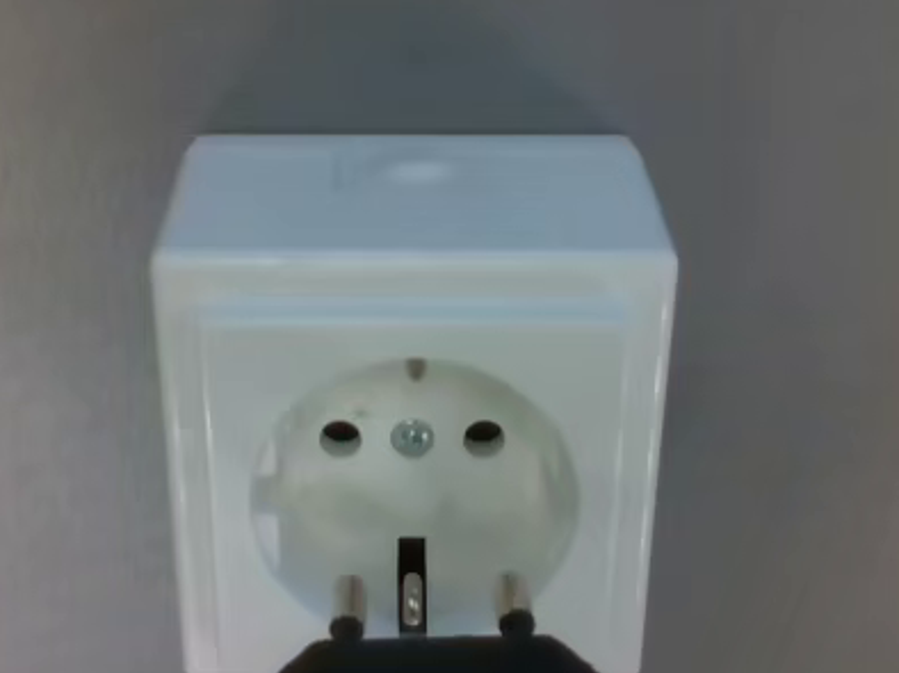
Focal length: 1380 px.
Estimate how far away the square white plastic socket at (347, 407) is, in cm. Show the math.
True span ≈ 5.9 cm
Opposite edges: (165, 407), (662, 407)
Span in pixels = 662 - 165 = 497 px
Depth = focal length · true span / span in pixels = 1380 · 5.9 / 497 = 16.4 cm
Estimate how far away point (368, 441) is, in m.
0.184
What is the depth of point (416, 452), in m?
0.185
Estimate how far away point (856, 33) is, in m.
0.193
